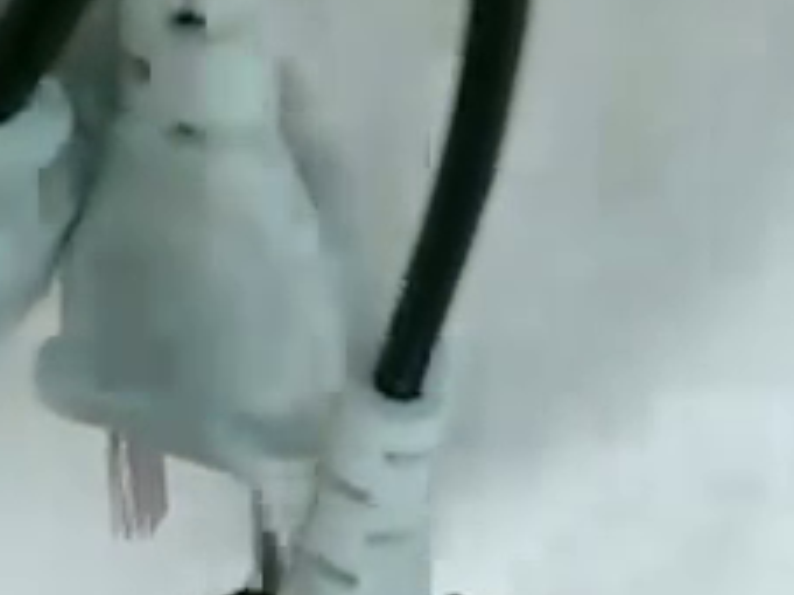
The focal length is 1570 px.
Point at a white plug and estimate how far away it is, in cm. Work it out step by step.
Position in the image: (201, 344)
Opposite edges: (92, 199), (328, 250)
Size in pixels = sqrt((328 - 92)^2 + (250 - 199)^2) = 241 px
Actual size: about 1.7 cm
Distance = focal length * actual size / size in pixels = 1570 * 1.7 / 241 = 11.1 cm
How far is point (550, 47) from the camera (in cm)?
10.1
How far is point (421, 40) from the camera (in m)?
0.102
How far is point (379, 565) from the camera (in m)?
0.120
